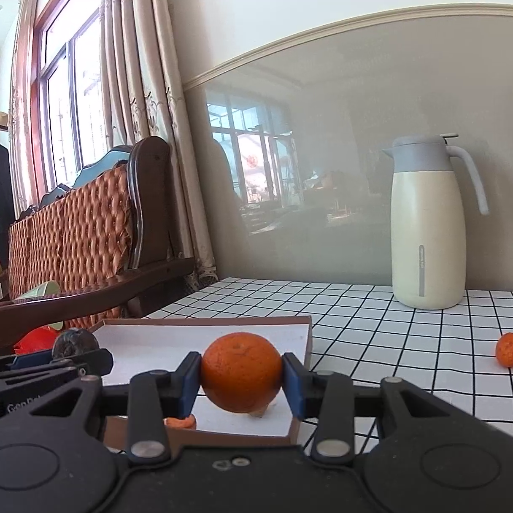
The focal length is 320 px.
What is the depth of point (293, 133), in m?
0.62
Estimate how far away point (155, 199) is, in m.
0.75
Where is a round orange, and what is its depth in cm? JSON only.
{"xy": [242, 372], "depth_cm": 11.9}
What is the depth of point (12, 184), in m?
1.64
